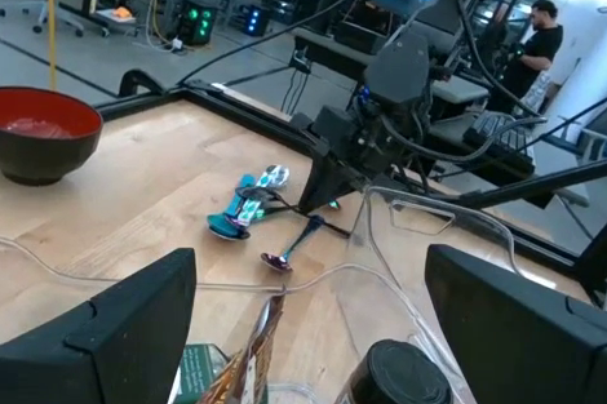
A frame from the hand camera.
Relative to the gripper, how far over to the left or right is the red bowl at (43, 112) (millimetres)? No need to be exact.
245 millimeters to the left
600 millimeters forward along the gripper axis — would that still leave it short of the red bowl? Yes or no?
no
